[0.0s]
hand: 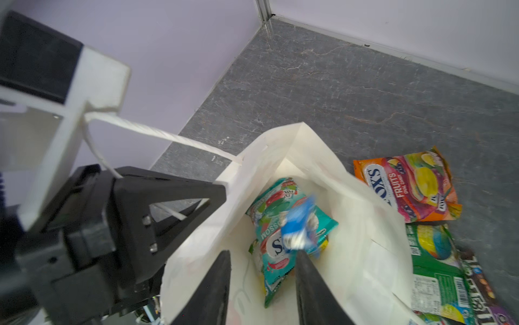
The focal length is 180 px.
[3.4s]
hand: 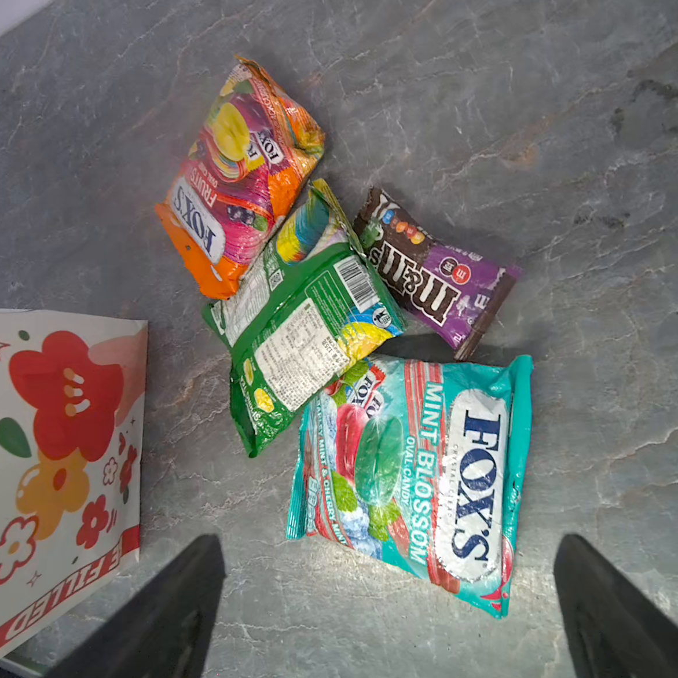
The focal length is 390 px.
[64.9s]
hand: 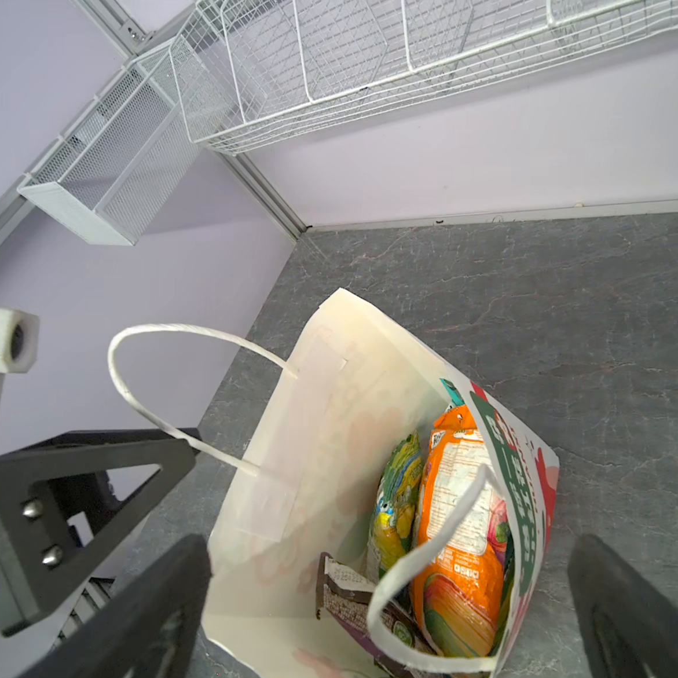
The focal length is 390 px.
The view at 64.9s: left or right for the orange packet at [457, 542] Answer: right
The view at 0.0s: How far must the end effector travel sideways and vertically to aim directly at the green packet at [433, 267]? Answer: 27.1 cm right; 18.8 cm down
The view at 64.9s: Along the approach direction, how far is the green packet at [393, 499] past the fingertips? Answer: approximately 15.9 cm
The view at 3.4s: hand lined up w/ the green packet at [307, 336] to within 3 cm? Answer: no
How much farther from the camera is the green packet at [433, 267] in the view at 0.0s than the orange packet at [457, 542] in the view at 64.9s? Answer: 4.6 cm
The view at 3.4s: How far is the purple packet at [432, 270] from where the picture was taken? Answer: approximately 23.9 cm
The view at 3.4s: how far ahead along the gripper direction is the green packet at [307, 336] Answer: approximately 16.1 cm
